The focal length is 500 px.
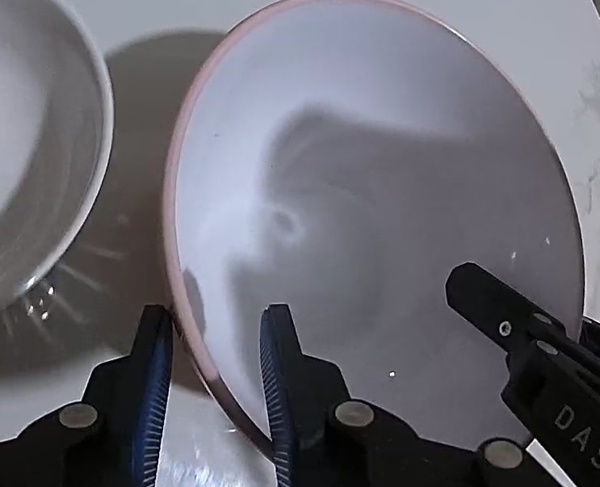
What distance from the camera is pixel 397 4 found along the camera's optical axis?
0.146 m

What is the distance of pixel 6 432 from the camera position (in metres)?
0.140

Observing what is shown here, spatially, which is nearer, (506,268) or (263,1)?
(506,268)

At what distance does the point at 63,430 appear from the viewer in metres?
0.071

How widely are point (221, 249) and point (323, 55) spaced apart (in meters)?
0.074

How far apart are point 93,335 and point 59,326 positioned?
1.2 centimetres

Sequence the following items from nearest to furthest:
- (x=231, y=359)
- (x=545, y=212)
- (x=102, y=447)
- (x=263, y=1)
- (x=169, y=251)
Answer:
1. (x=102, y=447)
2. (x=169, y=251)
3. (x=231, y=359)
4. (x=545, y=212)
5. (x=263, y=1)

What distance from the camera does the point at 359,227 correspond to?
0.203 meters

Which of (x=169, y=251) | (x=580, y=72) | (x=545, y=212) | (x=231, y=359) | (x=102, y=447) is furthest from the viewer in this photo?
(x=580, y=72)

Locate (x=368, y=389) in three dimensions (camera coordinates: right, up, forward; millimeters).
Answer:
(26, -54, 178)

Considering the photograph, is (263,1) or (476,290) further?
(263,1)

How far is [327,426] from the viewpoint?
0.082 m

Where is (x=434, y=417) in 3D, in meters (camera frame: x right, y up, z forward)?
(0.048, -0.061, 0.163)

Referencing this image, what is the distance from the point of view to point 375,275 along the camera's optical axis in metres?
0.203

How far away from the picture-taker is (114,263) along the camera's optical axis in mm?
171

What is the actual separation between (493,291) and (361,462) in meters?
0.111

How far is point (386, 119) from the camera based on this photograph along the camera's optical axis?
0.611 feet

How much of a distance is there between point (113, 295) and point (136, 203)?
0.120 ft

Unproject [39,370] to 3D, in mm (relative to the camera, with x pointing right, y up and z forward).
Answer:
(-87, -46, 151)

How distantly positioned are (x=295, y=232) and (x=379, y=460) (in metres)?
0.126

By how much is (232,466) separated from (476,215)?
0.449 ft

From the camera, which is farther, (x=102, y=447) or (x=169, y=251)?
(x=169, y=251)

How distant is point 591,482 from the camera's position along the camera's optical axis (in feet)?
0.285
